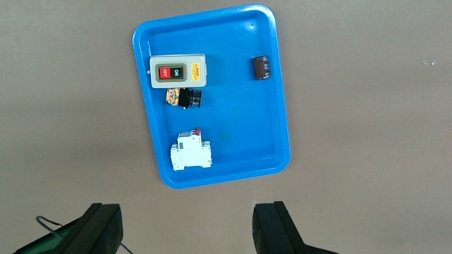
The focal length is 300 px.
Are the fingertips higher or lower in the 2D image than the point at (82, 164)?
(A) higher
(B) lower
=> B
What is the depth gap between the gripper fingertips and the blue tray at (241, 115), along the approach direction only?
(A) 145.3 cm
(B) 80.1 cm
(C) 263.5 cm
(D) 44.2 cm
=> D
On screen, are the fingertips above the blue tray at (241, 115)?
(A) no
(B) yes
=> A
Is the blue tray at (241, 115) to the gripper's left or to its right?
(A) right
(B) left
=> A
